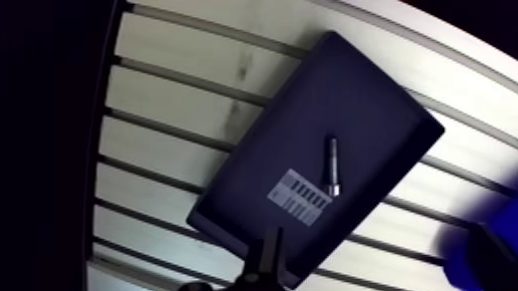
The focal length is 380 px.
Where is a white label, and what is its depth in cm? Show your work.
Position in the image: (295, 194)
Endpoints: (279, 182), (320, 213)
Span in the image = √((320 - 279)² + (213 - 182)²) = 51 px
True span ≈ 4.8 cm
Distance = focal length × true span / span in the image = 380 × 4.8 / 51 = 35.8 cm
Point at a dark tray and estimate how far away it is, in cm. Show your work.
Position in the image: (340, 99)
Endpoints: (240, 255), (389, 77)
Span in the image = √((389 - 240)² + (255 - 77)²) = 232 px
True span ≈ 20.8 cm
Distance = focal length × true span / span in the image = 380 × 20.8 / 232 = 34.1 cm
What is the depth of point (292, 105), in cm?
31.7
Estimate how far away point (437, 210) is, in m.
0.368
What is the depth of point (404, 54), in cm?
30.5
